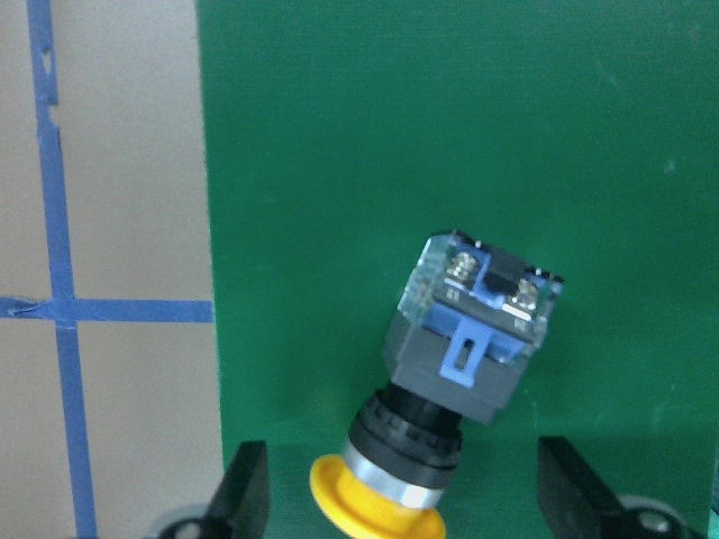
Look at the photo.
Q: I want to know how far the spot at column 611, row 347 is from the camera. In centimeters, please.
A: ~15 centimeters
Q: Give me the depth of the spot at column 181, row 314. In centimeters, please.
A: ~23 centimeters
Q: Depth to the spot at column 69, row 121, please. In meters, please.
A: ~0.22 meters
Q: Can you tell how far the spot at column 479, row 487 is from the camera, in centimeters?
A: ~16 centimeters
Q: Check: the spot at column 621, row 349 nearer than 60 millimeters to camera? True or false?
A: false
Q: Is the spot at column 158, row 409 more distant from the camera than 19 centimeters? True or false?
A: true
